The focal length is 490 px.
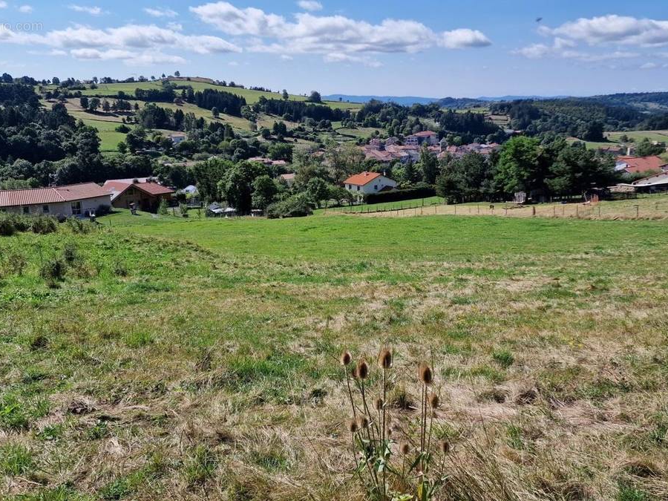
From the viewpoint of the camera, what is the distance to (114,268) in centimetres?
1732

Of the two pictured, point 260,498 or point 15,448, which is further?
point 15,448

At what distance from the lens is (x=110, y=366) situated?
279 inches

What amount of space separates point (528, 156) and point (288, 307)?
69867mm

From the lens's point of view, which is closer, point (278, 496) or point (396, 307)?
point (278, 496)

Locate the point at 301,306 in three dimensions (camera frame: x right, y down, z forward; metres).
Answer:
(-0.80, 1.42, 12.31)

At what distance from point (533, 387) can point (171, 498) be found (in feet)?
13.9

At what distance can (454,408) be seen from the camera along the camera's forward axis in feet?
18.0

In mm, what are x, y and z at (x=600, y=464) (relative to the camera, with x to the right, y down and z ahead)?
(2193, 1762, 3896)

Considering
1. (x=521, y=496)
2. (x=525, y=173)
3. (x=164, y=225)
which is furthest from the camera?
(x=525, y=173)

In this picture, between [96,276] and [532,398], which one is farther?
[96,276]

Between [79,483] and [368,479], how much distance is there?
8.18 ft

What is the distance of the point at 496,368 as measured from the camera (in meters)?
6.88

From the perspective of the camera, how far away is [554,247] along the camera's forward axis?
28.3 meters

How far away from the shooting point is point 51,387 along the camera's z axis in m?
6.28

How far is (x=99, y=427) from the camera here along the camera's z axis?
519 cm

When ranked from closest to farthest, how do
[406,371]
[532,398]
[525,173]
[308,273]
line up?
[532,398] → [406,371] → [308,273] → [525,173]

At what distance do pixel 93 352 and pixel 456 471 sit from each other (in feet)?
20.2

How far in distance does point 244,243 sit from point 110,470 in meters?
30.3

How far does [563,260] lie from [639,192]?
6441cm

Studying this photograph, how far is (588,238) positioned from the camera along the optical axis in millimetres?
32887

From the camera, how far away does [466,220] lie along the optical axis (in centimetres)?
4958

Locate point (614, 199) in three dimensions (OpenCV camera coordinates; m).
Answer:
(39.14, -7.14, 65.96)
